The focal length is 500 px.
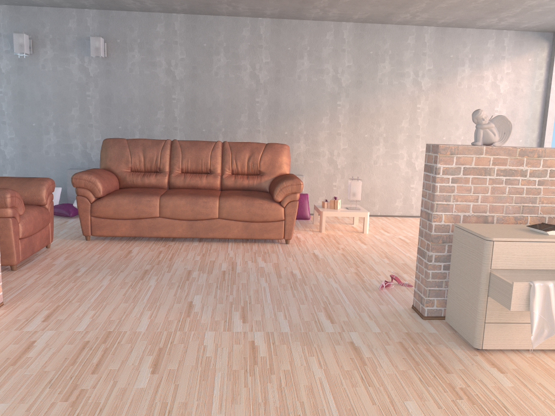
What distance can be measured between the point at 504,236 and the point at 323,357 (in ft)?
3.63

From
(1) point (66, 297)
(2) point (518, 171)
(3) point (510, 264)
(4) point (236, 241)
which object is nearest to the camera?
(3) point (510, 264)

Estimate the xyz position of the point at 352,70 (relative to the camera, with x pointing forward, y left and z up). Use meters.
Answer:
(6.35, -0.95, 1.75)

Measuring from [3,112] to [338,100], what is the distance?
419 cm

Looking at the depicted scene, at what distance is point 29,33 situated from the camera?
19.7 feet

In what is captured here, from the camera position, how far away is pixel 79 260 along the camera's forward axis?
4031 millimetres

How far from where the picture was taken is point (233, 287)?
3496 millimetres

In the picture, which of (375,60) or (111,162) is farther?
(375,60)

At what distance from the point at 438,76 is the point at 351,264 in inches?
136

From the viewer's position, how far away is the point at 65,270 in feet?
12.3

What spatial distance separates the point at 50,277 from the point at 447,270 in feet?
8.95

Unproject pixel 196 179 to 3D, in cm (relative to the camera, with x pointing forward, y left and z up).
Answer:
(528, 87, 30)

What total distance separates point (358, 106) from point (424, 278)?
3822 mm

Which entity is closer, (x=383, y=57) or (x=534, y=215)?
(x=534, y=215)

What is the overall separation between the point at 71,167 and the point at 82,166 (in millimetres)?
140

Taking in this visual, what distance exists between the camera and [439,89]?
6.47 meters

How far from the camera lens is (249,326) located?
9.27ft

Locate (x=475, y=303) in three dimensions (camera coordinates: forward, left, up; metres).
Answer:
(2.61, -1.04, -0.50)

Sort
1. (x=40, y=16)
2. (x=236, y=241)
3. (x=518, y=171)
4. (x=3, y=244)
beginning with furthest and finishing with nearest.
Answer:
(x=40, y=16) > (x=236, y=241) > (x=3, y=244) > (x=518, y=171)

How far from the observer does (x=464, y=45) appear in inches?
252

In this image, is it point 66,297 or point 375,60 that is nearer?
point 66,297

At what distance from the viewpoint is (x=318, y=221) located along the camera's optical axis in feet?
20.2

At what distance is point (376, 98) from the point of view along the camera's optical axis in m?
6.43
